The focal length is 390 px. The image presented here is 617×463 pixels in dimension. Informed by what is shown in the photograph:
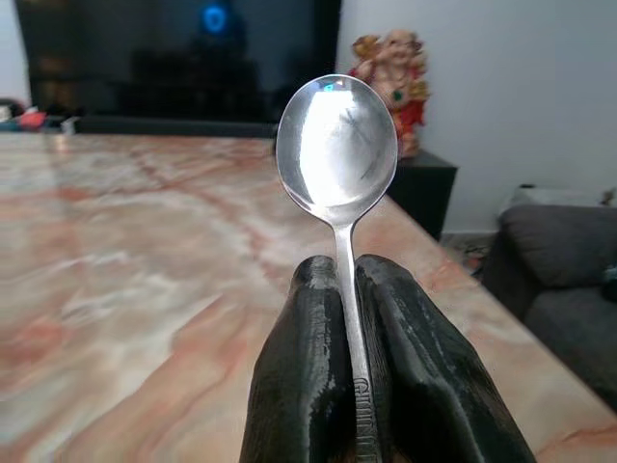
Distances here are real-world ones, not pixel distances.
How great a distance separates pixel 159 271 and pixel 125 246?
63 millimetres

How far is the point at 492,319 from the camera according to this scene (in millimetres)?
308

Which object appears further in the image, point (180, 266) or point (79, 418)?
point (180, 266)

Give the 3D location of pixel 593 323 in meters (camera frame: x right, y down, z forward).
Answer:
(0.618, 0.200, 0.839)

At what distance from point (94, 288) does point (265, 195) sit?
0.870 ft

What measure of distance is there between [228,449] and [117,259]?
8.69 inches

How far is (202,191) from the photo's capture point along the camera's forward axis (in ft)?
1.73

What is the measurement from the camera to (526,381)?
0.819 feet

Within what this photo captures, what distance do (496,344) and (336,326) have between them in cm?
25.8

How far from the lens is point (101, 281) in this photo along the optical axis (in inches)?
12.45

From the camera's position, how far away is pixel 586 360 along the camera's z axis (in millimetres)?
806

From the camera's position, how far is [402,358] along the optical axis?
0.206 ft

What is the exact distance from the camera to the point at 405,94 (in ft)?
4.76

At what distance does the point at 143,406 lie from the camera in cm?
21.0

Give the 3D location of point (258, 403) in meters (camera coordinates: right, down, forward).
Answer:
(-0.008, 0.027, 0.061)

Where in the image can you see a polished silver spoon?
(337, 154)

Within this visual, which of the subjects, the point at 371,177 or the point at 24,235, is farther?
the point at 24,235
